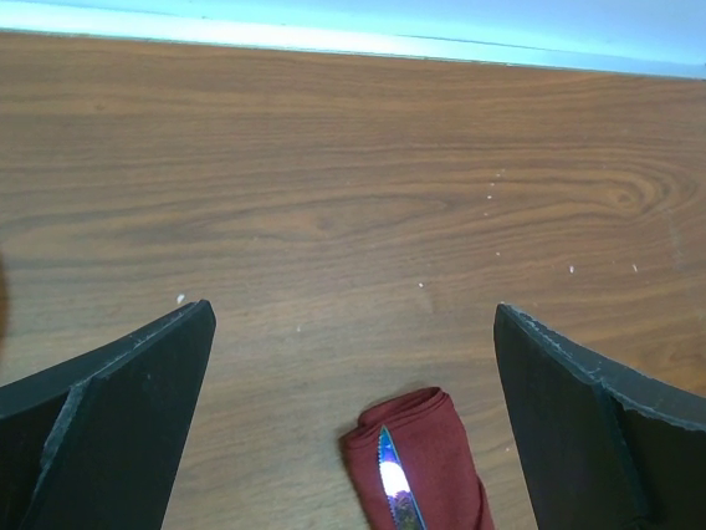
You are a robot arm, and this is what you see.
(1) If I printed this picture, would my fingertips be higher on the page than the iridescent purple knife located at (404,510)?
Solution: yes
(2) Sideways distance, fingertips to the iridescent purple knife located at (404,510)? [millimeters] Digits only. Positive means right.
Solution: 27
